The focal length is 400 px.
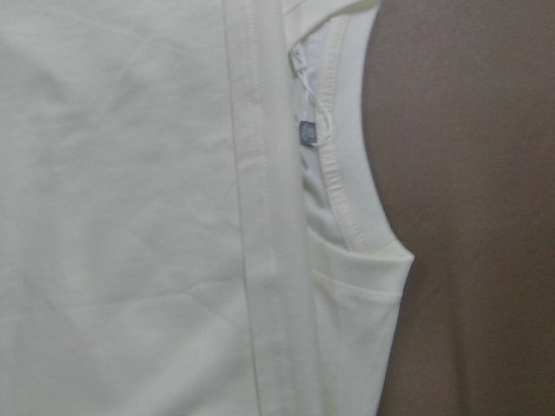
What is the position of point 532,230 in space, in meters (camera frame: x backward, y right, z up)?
(-0.229, 0.146, -0.013)

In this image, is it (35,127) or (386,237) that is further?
(35,127)

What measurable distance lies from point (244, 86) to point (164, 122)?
55mm

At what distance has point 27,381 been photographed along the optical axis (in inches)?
9.55

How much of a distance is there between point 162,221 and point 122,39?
12.5 centimetres

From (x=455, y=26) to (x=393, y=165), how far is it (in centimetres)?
9.6

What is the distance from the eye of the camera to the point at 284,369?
0.762 feet

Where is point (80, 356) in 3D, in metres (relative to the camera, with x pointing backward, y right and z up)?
(-0.241, -0.120, -0.090)

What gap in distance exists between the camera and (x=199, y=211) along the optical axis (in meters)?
0.247

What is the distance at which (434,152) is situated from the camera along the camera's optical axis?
0.239 meters

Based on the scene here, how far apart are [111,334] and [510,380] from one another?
0.758 feet

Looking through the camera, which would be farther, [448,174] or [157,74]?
[157,74]

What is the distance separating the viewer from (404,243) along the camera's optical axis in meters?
0.236

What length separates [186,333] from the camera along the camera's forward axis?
0.789 ft

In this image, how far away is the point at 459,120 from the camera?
0.788 feet

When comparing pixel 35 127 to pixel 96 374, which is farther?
pixel 35 127

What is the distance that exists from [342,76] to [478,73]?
0.269 feet

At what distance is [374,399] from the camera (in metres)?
0.226

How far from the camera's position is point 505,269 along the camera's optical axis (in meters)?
0.228

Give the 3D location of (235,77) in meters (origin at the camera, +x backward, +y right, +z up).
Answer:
(-0.253, -0.027, 0.082)

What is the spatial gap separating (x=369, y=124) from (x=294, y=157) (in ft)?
0.165
